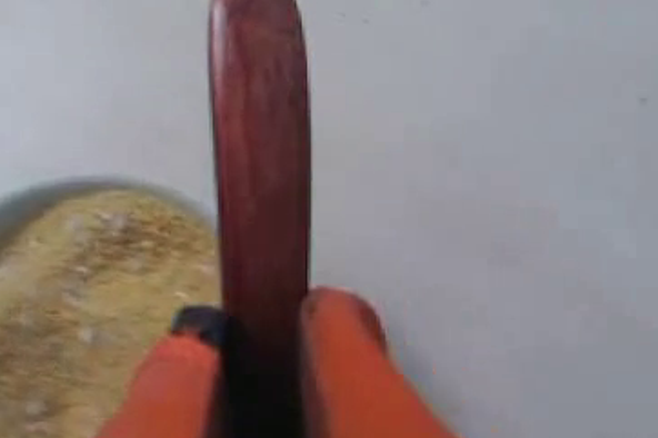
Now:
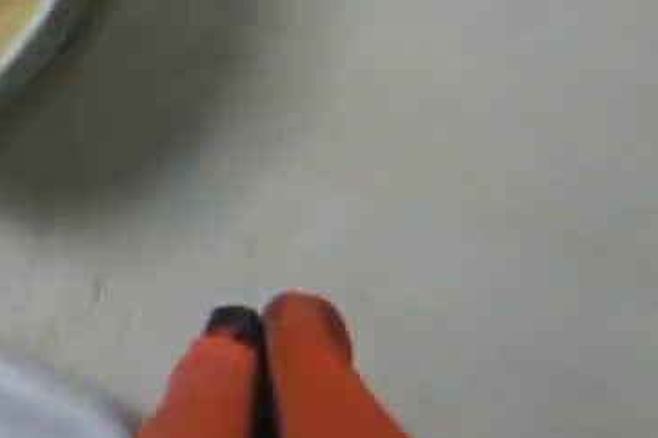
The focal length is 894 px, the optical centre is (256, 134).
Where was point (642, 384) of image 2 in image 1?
out of view
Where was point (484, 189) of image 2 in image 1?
out of view
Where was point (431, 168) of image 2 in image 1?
out of view
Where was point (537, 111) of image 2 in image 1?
out of view
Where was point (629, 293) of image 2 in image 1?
out of view
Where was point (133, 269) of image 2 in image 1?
out of view
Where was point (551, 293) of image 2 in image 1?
out of view
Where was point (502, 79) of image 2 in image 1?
out of view
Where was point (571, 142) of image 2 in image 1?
out of view
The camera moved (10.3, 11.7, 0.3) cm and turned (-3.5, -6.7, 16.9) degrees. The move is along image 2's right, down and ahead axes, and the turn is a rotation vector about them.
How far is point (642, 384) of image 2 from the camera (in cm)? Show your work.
Match in image 1: out of view, so can't triangulate
Depth ≈ 21.7 cm
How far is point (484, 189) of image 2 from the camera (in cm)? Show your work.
Match in image 1: out of view, so can't triangulate
Depth ≈ 23.6 cm
